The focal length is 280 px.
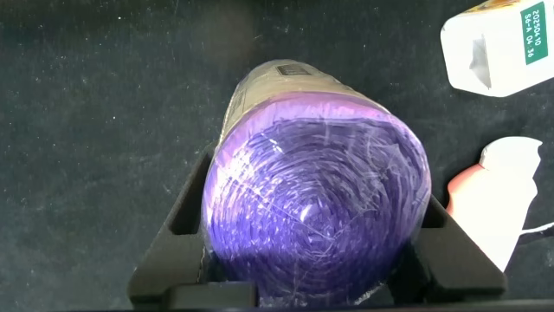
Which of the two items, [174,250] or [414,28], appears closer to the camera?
[174,250]

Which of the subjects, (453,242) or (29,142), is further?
(29,142)

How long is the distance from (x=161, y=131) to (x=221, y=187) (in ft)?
0.391

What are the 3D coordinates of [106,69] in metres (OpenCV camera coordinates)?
(-0.091, -0.047, 0.154)

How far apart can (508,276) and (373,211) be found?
258 millimetres

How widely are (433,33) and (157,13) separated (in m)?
0.153

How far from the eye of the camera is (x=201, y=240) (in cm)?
7.4

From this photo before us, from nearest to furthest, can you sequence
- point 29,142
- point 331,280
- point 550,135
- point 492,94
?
point 331,280 → point 492,94 → point 29,142 → point 550,135

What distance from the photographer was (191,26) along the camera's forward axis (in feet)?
0.489

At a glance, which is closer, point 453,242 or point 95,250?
point 453,242

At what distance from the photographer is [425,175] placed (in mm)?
68

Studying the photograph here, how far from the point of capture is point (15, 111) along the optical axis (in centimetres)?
15.9

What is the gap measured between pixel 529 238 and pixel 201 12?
0.953ft

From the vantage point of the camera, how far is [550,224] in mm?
216

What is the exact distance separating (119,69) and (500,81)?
0.198 meters

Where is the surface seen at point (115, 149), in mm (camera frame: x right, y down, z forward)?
(-96, -3, 171)

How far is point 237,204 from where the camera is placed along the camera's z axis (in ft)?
0.215

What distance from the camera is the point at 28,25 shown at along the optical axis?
144 mm

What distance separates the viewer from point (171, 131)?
16.9cm

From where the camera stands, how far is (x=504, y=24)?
4.84 inches

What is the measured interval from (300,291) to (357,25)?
0.141m

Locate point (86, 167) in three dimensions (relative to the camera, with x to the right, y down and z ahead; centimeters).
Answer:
(-11.5, 0.8, 17.4)

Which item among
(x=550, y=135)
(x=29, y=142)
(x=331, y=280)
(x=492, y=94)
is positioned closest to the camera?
(x=331, y=280)
